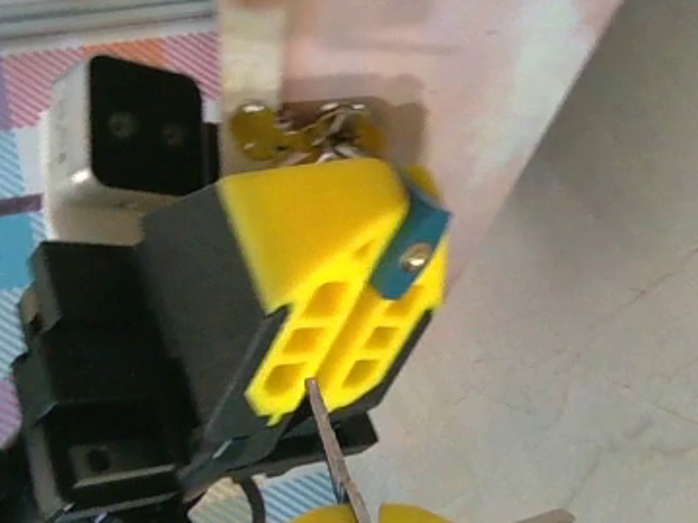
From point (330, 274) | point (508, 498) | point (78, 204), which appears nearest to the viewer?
point (330, 274)

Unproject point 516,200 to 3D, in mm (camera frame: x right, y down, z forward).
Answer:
(72, -26, 325)

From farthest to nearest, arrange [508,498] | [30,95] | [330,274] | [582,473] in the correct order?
[30,95] > [508,498] > [582,473] > [330,274]

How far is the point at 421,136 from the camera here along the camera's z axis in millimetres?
195

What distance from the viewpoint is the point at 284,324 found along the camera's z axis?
0.529 ft

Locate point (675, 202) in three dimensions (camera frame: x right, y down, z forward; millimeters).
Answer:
(100, -18, 232)

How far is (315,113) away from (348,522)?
113 mm

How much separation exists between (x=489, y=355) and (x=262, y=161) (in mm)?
226

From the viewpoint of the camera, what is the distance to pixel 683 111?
0.723 ft

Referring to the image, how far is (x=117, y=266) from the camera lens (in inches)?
7.96

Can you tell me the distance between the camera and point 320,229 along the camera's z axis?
16.2cm

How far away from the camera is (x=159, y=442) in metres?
0.192

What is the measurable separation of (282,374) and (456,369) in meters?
0.264

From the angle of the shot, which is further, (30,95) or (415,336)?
(30,95)

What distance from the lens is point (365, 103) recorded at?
0.590 feet

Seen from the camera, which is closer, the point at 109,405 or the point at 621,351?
the point at 109,405

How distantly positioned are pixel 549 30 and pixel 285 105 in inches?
2.41

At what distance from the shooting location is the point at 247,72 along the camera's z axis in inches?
6.46

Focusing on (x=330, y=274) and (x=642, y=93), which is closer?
(x=330, y=274)

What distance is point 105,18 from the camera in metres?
0.867

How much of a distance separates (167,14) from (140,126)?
0.726 m

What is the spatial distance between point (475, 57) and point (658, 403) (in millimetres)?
151

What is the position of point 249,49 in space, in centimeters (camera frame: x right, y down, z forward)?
(-2.1, -4.4, 15.8)
